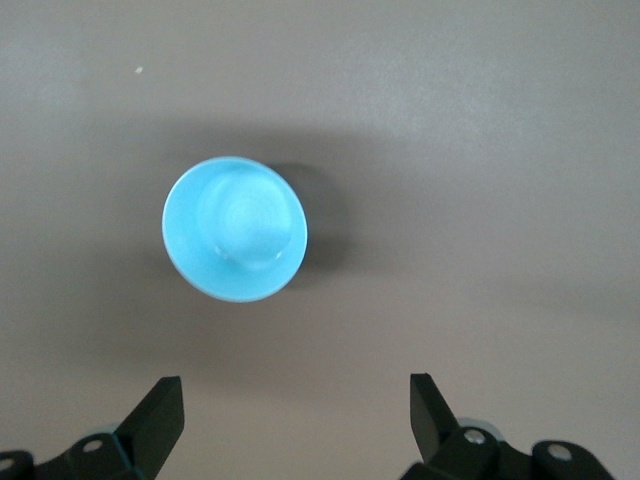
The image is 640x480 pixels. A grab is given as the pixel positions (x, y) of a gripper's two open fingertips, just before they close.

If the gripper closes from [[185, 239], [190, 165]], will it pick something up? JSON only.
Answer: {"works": false, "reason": "finger_hits_object"}

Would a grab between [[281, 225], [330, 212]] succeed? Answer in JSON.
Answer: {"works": true}

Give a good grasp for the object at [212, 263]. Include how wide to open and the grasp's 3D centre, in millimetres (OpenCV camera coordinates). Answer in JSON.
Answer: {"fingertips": [[152, 207], [223, 198]], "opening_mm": 68, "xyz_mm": [-121, -34, 347]}

